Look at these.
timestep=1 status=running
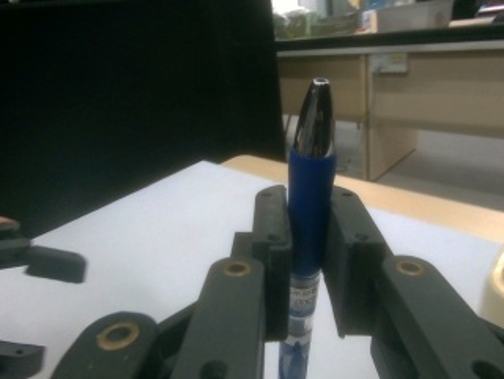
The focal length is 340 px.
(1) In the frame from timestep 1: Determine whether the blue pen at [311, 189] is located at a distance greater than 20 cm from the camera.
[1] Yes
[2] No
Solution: 2
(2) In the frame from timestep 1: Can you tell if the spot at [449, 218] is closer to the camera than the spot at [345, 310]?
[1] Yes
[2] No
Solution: 2
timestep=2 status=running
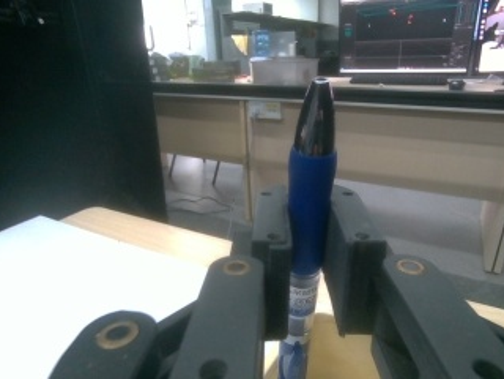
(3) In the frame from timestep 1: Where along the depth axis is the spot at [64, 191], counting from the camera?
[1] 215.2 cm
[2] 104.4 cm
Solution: 2
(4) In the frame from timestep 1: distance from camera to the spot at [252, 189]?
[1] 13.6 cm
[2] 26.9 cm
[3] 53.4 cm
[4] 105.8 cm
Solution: 3
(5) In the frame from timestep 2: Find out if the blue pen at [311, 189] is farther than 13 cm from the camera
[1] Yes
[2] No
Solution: 2
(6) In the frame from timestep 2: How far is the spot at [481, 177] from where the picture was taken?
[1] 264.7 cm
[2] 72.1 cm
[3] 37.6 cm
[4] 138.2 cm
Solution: 4
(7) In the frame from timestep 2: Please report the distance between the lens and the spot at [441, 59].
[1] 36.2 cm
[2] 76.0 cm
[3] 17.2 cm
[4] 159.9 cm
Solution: 4
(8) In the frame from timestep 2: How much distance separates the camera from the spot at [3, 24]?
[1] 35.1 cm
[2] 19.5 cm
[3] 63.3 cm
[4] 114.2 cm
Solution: 4
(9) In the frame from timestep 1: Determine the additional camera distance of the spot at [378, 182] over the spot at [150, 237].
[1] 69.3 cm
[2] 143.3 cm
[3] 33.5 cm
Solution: 2
